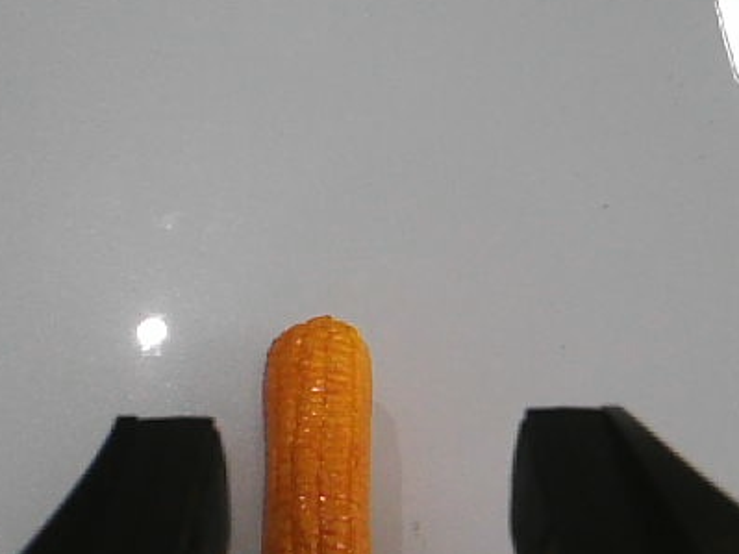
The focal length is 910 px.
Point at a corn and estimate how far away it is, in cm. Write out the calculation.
Location: (317, 364)
Edge pixels: (266, 506), (368, 507)
Size in the image = sqrt((368 - 266)^2 + (507 - 506)^2) = 102 px
Physical size: about 3.6 cm
Depth = focal length * physical size / size in the image = 910 * 3.6 / 102 = 32.1 cm
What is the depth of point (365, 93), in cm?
49.8
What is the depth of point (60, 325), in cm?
41.6
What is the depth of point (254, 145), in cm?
47.8
